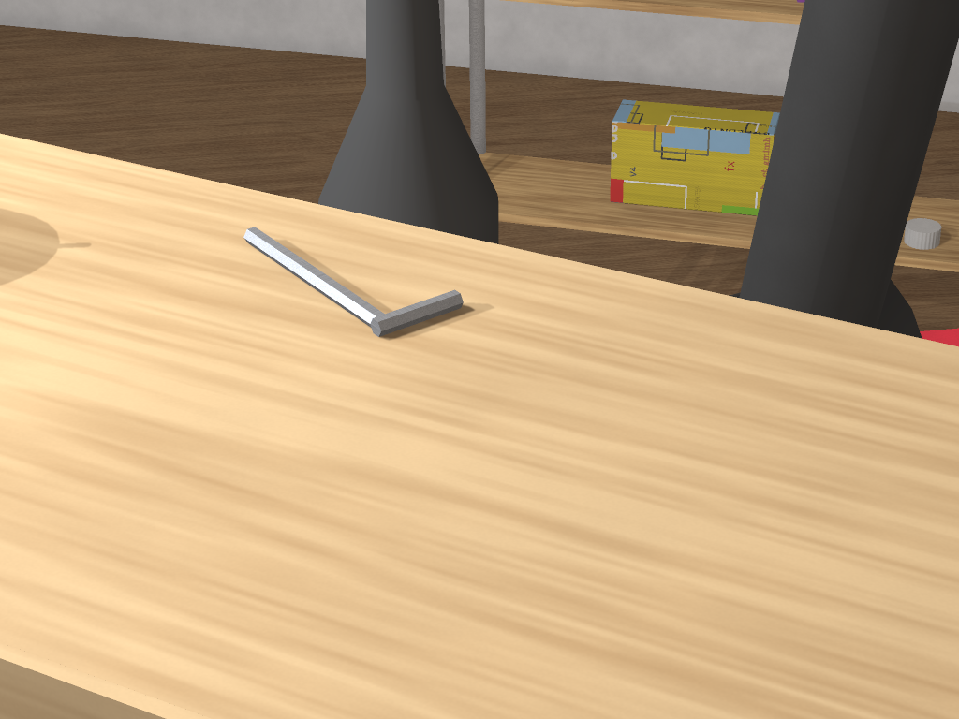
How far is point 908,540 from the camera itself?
0.41 metres

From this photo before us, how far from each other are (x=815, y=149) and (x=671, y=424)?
0.33m

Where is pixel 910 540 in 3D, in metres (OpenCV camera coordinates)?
(0.093, 0.039, 0.415)

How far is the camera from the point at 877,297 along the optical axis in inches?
32.02

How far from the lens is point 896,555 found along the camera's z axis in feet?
1.35

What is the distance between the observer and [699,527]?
42.0cm

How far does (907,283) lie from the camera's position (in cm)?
295.1

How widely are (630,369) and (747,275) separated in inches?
14.14

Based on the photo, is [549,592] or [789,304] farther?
[789,304]

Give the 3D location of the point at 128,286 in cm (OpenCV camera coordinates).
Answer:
(-9.5, -2.0, 52.3)

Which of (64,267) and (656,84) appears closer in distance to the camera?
(64,267)

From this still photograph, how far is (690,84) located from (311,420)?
3.27 metres

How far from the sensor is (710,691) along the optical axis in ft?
1.22

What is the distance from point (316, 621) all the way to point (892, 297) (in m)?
0.51

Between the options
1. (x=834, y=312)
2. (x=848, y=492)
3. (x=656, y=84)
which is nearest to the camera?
(x=848, y=492)

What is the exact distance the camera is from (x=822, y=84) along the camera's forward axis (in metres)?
0.75

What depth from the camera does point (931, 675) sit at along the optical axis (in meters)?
0.38
